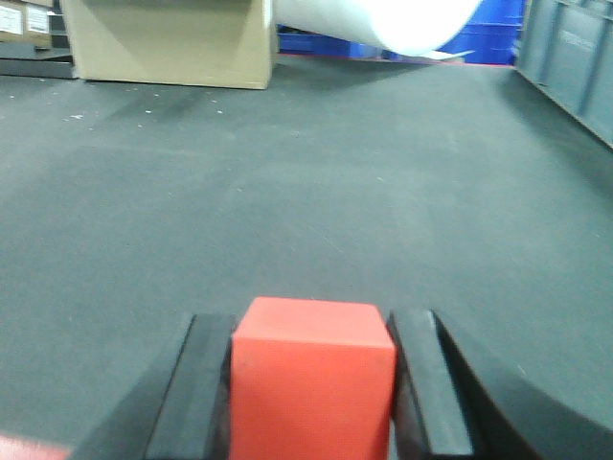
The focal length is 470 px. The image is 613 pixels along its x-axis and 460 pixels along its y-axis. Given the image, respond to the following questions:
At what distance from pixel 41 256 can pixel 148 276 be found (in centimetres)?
14.1

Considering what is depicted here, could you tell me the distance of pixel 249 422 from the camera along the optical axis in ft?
0.31

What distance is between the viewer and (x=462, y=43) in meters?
1.57

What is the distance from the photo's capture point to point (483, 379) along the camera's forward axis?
79 mm

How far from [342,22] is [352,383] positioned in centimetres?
118.5

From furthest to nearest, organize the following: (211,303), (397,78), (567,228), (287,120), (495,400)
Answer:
(397,78) → (287,120) → (567,228) → (211,303) → (495,400)

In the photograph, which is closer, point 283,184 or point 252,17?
point 283,184

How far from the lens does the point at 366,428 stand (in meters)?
0.10

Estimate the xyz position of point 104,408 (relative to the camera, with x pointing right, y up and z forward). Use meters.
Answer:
(-0.159, -0.156, 0.377)

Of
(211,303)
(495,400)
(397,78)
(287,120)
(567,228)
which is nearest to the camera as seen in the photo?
(495,400)

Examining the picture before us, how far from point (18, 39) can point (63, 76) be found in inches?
8.95

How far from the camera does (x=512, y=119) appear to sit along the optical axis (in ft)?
3.18

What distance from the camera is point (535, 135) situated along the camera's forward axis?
901 mm

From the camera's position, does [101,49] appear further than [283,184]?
Yes

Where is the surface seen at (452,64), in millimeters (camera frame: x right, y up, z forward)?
(409, 412, 1325)

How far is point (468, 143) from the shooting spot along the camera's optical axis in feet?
2.85

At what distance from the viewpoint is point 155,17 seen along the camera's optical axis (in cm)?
106.7

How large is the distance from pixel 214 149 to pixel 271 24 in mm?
465

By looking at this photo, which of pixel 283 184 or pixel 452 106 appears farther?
pixel 452 106

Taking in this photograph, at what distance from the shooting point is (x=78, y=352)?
428mm

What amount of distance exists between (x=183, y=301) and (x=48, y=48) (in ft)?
3.96

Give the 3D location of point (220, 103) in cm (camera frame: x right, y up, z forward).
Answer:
(-18.7, 24.2, 104.6)

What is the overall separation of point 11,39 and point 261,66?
0.69m
